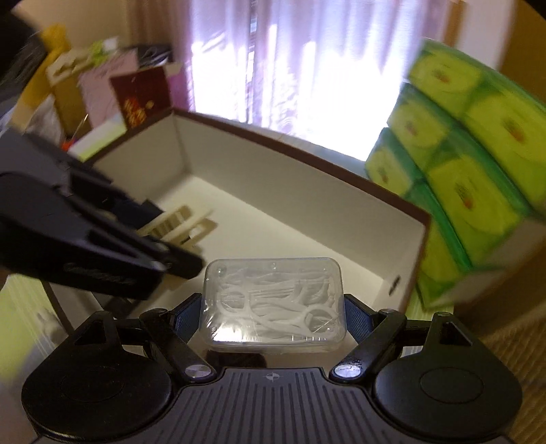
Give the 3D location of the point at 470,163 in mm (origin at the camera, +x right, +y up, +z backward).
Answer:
(193, 70, -184)

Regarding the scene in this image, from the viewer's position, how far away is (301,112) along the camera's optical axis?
1.173 m

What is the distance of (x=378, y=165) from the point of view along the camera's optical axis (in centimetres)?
34.5

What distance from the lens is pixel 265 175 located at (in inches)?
10.83

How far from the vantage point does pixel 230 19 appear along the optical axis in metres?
0.898

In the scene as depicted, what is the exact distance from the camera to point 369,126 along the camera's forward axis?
3.426 feet

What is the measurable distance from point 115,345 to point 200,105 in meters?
1.569

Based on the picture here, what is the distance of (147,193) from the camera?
33.0cm

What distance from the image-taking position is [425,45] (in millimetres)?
219

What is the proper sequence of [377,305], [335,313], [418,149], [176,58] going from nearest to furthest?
[335,313], [377,305], [418,149], [176,58]

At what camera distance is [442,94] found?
0.689ft

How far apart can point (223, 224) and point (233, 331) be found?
0.694 feet

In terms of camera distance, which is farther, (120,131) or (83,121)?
(83,121)

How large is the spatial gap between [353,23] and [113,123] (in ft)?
3.210

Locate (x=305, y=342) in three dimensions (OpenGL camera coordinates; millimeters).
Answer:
(16, -50, -111)

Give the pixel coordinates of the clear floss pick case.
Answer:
(273,302)

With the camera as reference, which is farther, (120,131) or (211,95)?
(211,95)

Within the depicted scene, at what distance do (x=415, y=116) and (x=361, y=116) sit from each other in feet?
2.936
